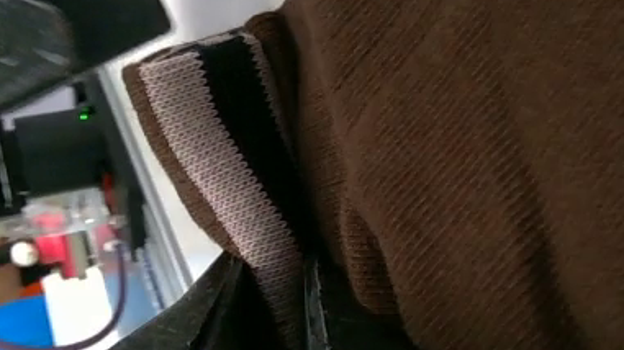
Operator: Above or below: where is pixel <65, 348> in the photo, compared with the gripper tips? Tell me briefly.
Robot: In the photo, pixel <65, 348> is below the gripper tips.
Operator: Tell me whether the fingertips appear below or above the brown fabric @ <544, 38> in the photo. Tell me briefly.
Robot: The fingertips appear below the brown fabric @ <544, 38> in the photo.
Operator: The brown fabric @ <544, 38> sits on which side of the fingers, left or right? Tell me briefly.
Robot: Compared with the jaws, the brown fabric @ <544, 38> is off to the right.
